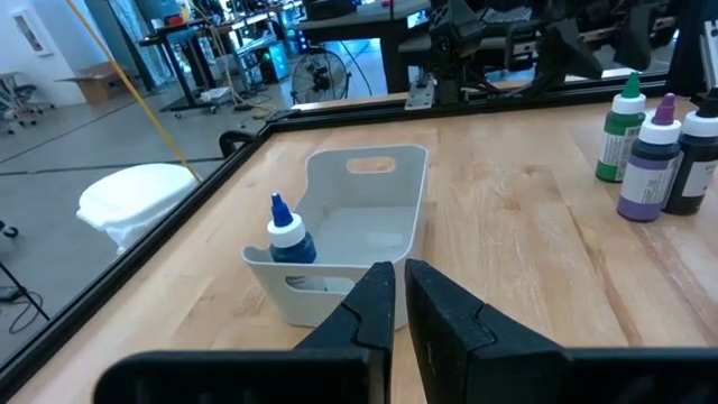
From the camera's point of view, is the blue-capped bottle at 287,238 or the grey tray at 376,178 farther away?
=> the grey tray
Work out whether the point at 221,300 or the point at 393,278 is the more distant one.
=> the point at 221,300
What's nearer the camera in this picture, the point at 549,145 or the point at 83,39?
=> the point at 549,145
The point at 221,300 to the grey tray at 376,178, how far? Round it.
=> 22cm
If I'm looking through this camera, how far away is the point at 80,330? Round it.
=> 38cm
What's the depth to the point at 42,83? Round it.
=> 462cm
